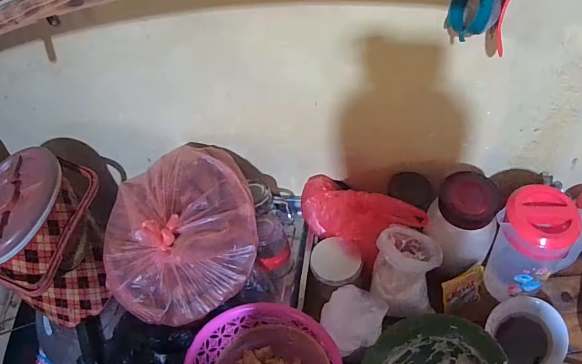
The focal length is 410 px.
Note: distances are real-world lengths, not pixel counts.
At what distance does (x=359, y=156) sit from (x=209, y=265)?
34.3 centimetres

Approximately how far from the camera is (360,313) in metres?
0.606

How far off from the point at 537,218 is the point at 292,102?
17.51 inches

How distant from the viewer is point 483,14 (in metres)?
0.428

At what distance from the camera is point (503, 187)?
2.449ft

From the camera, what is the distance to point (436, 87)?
609mm

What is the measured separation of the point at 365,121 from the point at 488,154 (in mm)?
246

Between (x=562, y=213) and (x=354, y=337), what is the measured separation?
0.386 meters

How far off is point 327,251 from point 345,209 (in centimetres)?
8.4

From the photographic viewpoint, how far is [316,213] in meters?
0.750

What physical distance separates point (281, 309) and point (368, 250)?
0.182 meters

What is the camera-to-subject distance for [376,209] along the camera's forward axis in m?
0.654

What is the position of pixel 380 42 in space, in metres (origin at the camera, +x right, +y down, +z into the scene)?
(0.126, -0.208, 0.568)

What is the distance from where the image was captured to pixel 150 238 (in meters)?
0.639

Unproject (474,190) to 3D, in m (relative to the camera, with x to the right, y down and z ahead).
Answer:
(0.302, 0.013, 0.624)

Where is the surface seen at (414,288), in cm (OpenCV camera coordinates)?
(20.6, 18.2, 65.4)

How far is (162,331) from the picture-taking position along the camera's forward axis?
0.632 meters

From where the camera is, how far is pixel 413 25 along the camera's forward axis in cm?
53.2
